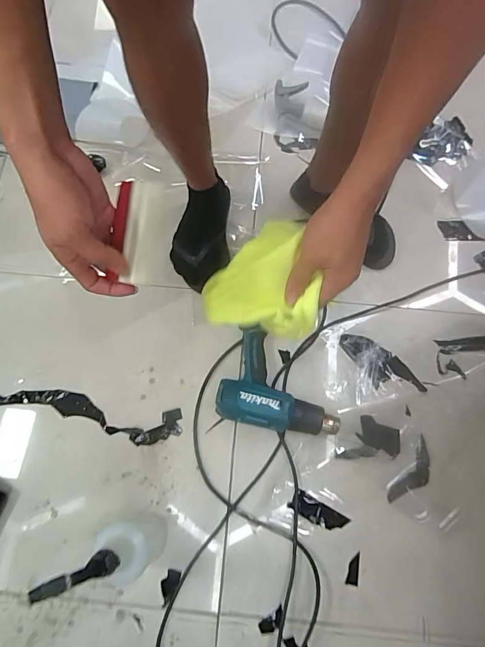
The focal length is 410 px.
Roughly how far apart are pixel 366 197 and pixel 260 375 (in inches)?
17.70

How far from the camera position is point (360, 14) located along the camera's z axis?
22.05 inches

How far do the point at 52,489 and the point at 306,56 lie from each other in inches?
44.56

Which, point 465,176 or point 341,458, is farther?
point 465,176

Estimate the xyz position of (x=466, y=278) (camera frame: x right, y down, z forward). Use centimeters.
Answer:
(49.6, -9.8, 92.9)

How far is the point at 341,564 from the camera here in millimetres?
711

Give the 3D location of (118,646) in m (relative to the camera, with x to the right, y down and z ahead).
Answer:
(-0.205, 0.534, 0.646)

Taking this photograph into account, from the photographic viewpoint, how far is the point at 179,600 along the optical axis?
67.9 centimetres

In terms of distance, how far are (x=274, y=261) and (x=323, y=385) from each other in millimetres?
430

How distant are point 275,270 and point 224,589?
57.0 cm

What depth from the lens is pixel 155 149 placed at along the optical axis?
0.983 metres

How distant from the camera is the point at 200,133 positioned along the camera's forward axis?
671mm

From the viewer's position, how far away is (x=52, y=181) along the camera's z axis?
1.139 ft

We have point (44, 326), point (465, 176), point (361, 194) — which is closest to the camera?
point (361, 194)

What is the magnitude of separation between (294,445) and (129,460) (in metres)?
0.314

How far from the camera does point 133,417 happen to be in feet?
2.589

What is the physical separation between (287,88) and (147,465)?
90.8 cm

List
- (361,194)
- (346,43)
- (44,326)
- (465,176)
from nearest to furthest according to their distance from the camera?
(361,194)
(346,43)
(44,326)
(465,176)

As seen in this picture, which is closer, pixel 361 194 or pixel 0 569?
pixel 361 194

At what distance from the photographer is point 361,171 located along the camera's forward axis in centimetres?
39.9

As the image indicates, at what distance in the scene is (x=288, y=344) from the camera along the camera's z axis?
847 millimetres

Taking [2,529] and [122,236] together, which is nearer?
[122,236]

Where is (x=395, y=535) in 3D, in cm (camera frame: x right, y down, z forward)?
(28.1, 39.2, 73.9)
